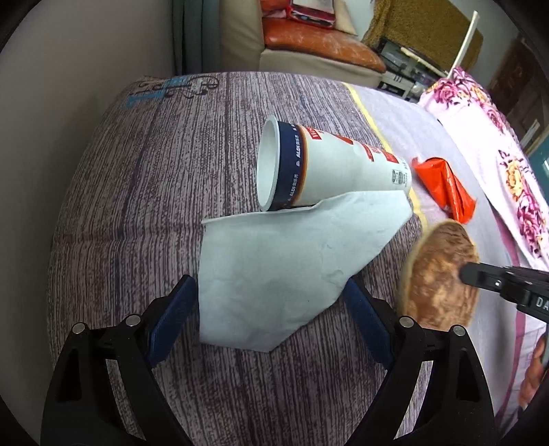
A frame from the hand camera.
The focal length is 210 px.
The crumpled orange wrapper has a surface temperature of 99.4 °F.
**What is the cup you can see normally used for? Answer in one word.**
Drinking

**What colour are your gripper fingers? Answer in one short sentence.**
My gripper fingers are black.

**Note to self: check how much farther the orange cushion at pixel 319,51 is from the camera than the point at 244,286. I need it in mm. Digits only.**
562

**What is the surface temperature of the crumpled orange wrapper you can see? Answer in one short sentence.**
Its surface temperature is 99.4 °F.

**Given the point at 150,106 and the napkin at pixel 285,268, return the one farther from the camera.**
point at 150,106

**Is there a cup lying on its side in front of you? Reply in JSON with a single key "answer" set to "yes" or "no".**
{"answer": "yes"}

